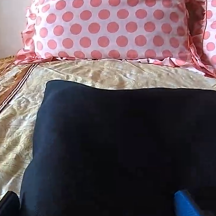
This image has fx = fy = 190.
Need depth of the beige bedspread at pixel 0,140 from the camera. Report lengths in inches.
8.1 inches.
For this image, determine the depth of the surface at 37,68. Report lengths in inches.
16.3 inches.
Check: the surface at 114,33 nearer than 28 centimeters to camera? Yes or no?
No.
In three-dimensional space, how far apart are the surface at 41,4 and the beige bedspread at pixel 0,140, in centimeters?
41.6 centimeters.
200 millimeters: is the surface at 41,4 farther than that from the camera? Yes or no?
Yes.
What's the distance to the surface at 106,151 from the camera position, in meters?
0.108 meters.
